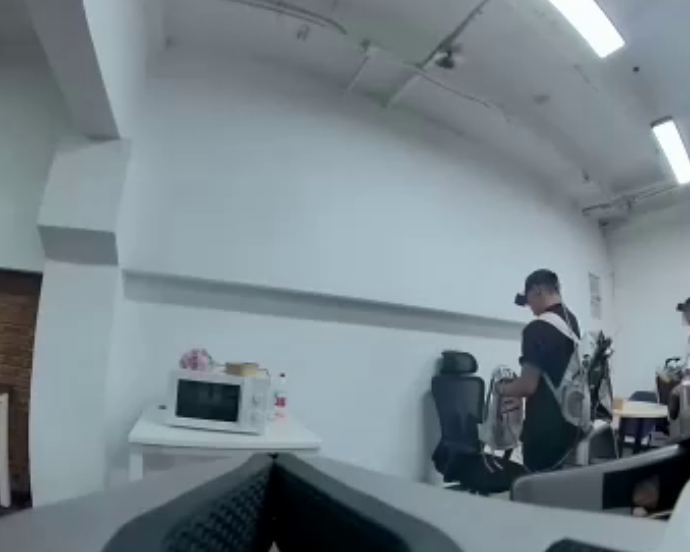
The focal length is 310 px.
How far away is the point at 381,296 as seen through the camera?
6.649ft

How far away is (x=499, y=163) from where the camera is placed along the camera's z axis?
119.22 inches

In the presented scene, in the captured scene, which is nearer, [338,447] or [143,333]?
[143,333]

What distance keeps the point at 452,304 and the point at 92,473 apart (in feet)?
8.357

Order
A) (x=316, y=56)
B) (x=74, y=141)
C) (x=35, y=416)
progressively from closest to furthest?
1. (x=35, y=416)
2. (x=74, y=141)
3. (x=316, y=56)

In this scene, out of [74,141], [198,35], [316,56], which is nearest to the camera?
[74,141]

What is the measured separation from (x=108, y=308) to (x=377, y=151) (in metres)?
2.071

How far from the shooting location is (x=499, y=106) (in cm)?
246.7

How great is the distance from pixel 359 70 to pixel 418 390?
2362 mm

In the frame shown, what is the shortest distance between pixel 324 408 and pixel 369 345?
1.714 feet

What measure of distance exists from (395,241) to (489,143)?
5.603 feet

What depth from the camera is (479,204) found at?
8.890 feet

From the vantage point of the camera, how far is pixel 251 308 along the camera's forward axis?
69.23 inches

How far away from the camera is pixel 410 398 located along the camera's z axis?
85.34 inches

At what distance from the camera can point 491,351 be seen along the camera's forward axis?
8.761 feet

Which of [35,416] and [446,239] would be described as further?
[446,239]

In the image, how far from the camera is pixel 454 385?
2.221m

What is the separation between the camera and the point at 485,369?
2.596 metres

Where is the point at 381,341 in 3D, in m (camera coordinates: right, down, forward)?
(0.262, 0.448, 2.137)

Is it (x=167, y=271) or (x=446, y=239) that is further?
(x=446, y=239)

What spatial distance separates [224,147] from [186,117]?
1.088 ft

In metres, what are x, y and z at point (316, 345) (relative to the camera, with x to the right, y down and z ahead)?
(-0.172, 0.437, 1.905)

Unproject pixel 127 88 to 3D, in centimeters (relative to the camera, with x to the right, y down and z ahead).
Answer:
(-106.8, -102.9, 122.9)
